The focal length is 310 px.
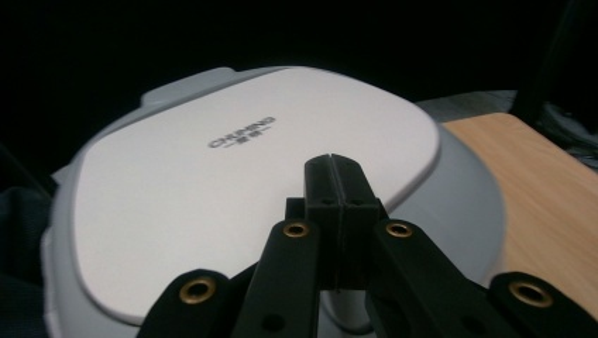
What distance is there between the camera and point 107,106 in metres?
1.21

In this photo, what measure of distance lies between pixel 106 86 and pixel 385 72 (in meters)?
1.11

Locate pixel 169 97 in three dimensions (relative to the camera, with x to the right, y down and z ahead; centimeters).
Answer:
(-7.7, -4.3, 18.4)

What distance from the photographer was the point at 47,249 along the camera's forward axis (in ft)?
0.43

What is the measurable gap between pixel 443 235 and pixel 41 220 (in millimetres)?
433

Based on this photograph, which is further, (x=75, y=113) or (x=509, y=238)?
(x=75, y=113)

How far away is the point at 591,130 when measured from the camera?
1271mm

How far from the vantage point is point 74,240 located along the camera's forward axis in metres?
0.12

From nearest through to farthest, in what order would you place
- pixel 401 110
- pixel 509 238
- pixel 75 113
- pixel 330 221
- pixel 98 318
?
pixel 330 221 → pixel 98 318 → pixel 401 110 → pixel 509 238 → pixel 75 113

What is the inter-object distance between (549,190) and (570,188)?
0.098 ft

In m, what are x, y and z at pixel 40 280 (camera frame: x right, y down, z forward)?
(-0.301, 0.132, 0.355)

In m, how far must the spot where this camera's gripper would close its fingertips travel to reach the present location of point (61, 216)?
0.12

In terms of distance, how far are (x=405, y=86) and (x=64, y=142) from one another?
1.48 m

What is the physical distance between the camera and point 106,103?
1197 mm

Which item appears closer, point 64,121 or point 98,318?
point 98,318

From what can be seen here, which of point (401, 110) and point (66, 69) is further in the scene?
point (66, 69)

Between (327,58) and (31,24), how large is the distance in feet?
3.32

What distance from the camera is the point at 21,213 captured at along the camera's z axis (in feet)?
1.16

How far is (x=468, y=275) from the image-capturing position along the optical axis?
3.45 inches

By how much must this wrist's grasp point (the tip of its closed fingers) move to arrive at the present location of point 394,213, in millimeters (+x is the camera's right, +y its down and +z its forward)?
(27, 10, 1)

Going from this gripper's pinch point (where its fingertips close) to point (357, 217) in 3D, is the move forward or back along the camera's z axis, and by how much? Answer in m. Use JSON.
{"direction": "back", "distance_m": 0.035}

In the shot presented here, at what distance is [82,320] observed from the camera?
10.1 cm

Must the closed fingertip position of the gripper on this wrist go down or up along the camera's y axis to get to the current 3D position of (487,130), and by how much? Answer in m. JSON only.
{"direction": "up", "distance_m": 0.075}

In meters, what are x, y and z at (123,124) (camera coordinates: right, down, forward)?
(-0.101, -0.025, 0.176)

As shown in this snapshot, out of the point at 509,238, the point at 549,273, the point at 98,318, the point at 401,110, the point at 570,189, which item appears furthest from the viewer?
the point at 570,189

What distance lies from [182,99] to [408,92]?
136.0 cm

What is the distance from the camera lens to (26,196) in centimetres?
37.3
